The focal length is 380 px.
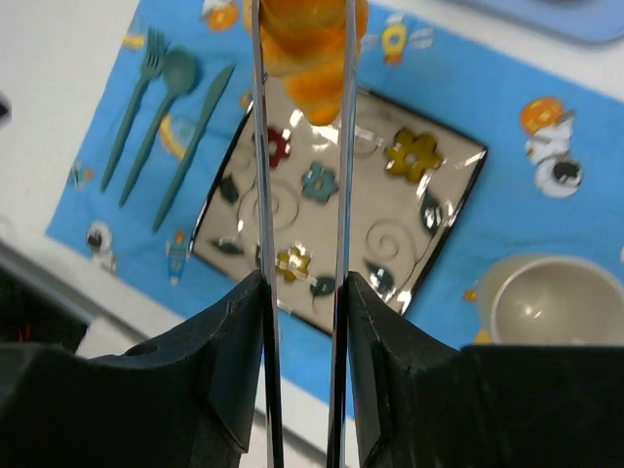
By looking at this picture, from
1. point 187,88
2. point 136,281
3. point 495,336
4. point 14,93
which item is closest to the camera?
point 495,336

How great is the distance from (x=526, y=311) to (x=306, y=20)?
28.3cm

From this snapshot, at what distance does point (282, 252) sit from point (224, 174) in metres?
0.092

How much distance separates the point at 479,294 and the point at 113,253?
1.219ft

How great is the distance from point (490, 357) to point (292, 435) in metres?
0.397

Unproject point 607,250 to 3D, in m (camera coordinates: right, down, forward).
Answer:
(0.239, 0.015, 0.315)

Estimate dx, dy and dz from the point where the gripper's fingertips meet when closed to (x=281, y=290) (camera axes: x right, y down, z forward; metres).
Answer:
(-0.031, 0.036, 0.212)

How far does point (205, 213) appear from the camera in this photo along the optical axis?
37.1 centimetres

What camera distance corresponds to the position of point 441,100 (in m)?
0.338

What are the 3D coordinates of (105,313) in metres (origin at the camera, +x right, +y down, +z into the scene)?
(-0.237, 0.090, 0.421)

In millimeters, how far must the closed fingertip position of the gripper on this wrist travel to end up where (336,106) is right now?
116

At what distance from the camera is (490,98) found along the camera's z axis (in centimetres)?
33.0

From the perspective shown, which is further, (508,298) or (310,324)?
(310,324)

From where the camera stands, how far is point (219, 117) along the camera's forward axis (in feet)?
1.241

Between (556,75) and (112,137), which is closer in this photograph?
(556,75)

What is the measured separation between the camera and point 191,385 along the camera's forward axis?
2.60 inches

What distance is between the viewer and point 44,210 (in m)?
0.432

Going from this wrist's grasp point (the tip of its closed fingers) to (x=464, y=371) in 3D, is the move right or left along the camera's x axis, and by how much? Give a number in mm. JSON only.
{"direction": "right", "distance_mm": 18}

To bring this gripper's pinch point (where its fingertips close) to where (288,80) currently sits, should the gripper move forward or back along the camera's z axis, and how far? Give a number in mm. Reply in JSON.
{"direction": "forward", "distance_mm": 59}

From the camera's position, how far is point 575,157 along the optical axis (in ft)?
1.043

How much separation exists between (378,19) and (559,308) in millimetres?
290

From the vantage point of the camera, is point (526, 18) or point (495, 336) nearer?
point (495, 336)

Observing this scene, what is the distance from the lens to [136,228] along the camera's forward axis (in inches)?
15.98

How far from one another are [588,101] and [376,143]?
177 millimetres

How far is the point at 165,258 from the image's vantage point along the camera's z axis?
399 mm

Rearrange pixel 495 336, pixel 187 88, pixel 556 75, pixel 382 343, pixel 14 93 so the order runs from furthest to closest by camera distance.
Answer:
1. pixel 14 93
2. pixel 187 88
3. pixel 556 75
4. pixel 495 336
5. pixel 382 343

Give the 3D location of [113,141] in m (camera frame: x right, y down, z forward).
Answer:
(-0.222, -0.097, 0.409)
